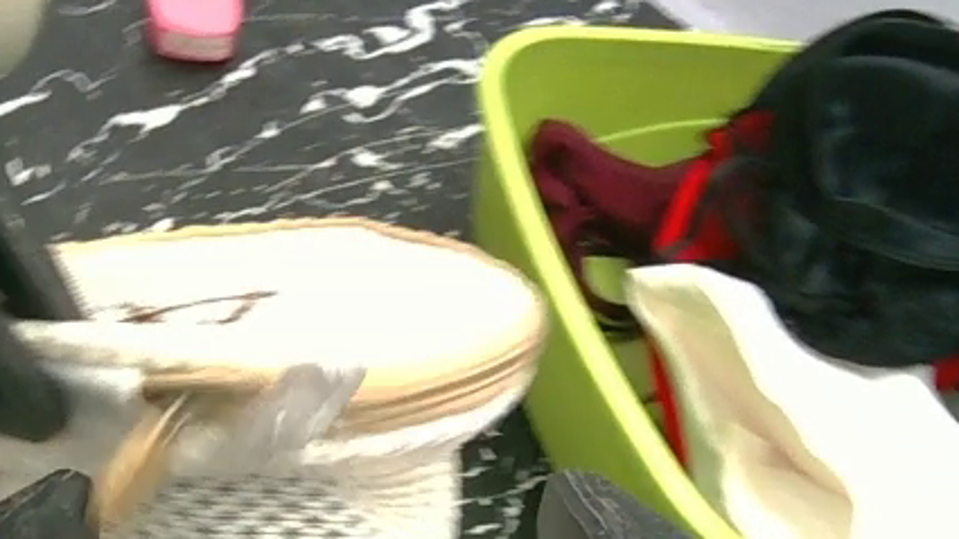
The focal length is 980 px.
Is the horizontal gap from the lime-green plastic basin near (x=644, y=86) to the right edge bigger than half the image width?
no

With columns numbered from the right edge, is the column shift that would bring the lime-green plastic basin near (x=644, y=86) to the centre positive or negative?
positive

